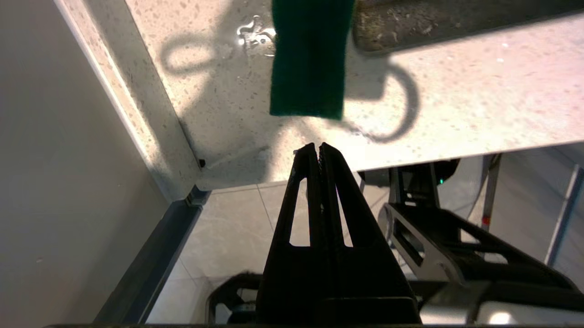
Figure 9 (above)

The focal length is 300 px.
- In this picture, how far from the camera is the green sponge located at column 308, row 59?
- 8 inches
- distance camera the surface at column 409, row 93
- 9 inches
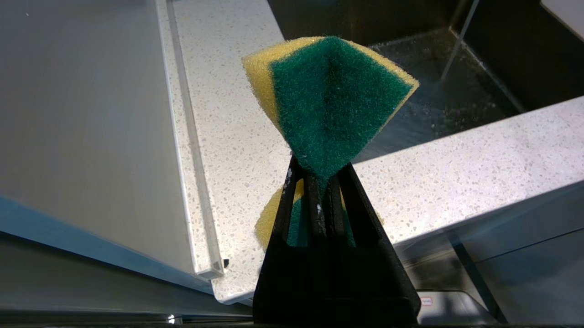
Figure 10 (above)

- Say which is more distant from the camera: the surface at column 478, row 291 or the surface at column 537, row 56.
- the surface at column 478, row 291
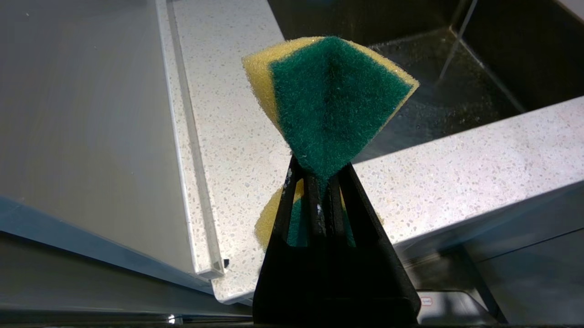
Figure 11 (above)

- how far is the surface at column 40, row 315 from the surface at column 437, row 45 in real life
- 31 inches
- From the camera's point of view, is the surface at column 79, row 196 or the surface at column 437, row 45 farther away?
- the surface at column 437, row 45
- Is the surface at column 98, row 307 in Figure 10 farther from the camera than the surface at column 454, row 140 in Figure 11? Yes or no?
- no
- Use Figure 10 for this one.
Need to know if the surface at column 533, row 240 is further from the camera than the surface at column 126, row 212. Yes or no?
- yes
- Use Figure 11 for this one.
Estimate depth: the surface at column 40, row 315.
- 6 inches
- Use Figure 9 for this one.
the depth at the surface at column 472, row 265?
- 17 inches
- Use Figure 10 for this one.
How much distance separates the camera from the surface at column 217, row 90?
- 16 inches
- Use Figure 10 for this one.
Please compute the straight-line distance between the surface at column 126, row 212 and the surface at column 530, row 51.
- 28 inches
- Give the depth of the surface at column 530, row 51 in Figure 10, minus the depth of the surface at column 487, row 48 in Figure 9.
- 14 inches
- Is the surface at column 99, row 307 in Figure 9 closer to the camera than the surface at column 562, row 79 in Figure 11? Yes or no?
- yes
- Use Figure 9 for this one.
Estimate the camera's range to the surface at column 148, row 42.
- 9 inches
